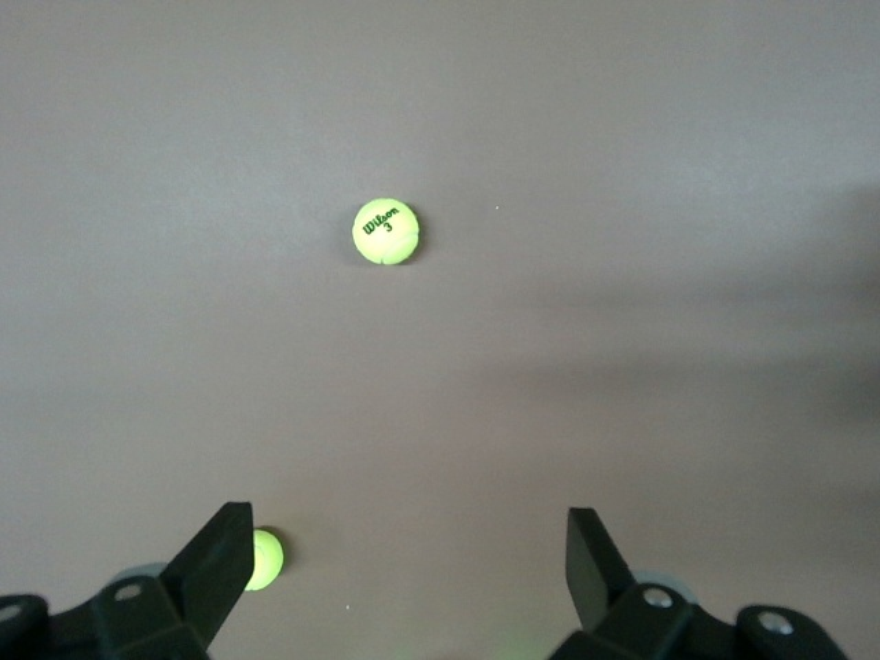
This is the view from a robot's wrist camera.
how far to the ball near (x=387, y=226) from gripper tips in each direction
Answer in a sentence.
The ball near (x=387, y=226) is 4.8 cm to the left, 13.9 cm up and 38.2 cm forward.

